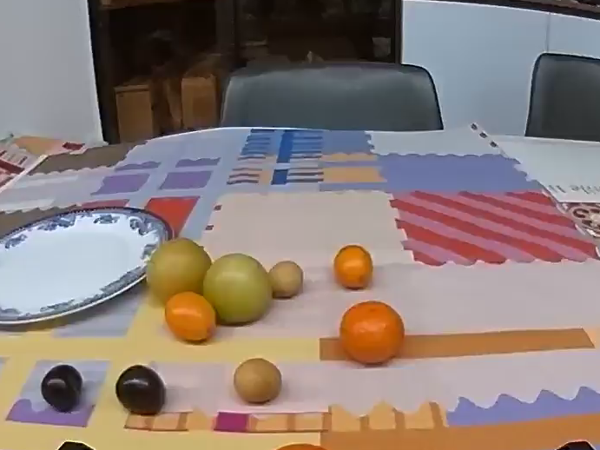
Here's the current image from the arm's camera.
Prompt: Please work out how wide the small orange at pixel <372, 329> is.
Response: 4.0 cm

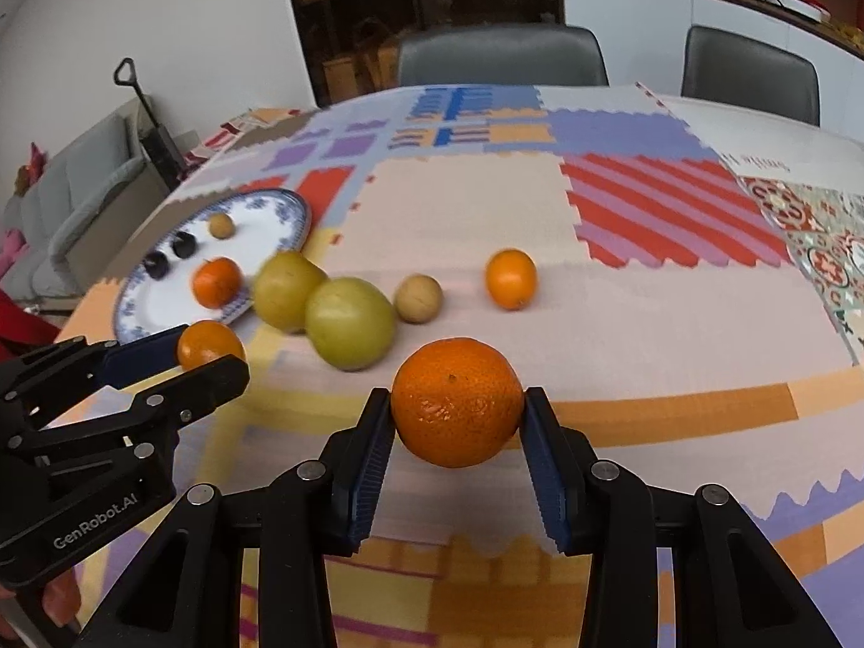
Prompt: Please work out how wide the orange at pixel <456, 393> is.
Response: 3.8 cm

